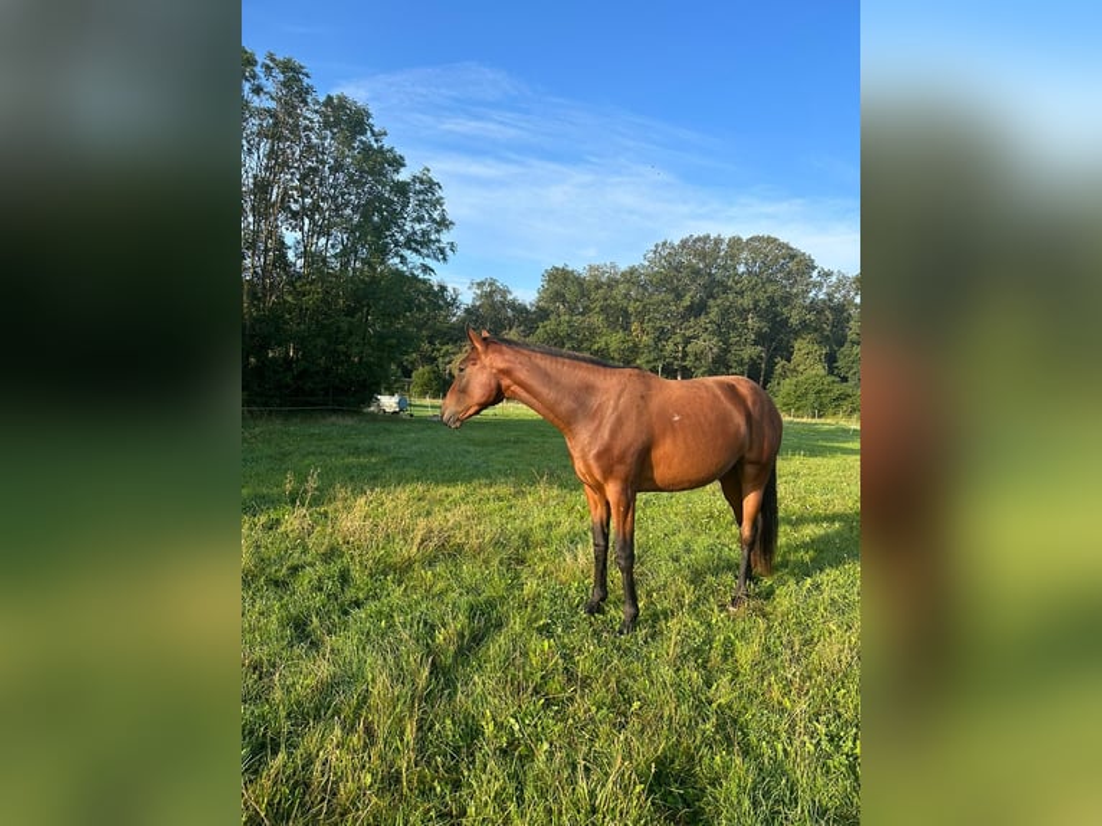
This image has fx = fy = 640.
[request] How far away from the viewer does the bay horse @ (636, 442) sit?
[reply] 360 cm
